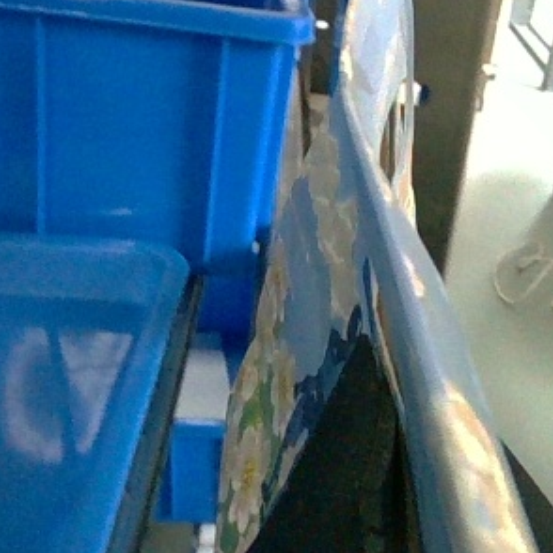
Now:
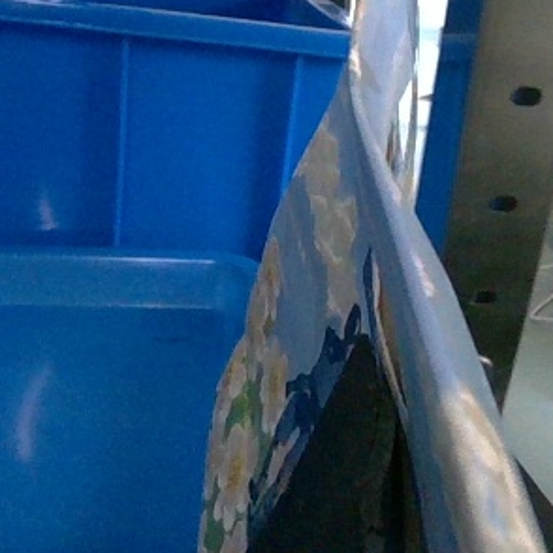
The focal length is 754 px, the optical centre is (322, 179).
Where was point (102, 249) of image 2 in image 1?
[23, 235]
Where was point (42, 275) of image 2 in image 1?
out of view
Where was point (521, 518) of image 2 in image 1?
on the gripper
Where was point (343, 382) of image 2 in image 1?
on the gripper
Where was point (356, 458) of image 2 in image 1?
on the gripper
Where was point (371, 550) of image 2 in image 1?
on the gripper
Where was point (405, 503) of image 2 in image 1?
on the gripper
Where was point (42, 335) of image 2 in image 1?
out of view
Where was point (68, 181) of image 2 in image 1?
out of view
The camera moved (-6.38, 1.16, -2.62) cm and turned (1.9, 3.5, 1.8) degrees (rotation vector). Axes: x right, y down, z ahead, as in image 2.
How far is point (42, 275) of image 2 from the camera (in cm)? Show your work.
Match in image 1: out of view, so can't triangulate
Depth: about 43.7 cm
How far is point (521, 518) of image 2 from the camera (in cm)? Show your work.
Match in image 1: it moves with the camera, so can't triangulate
Depth: about 6.7 cm
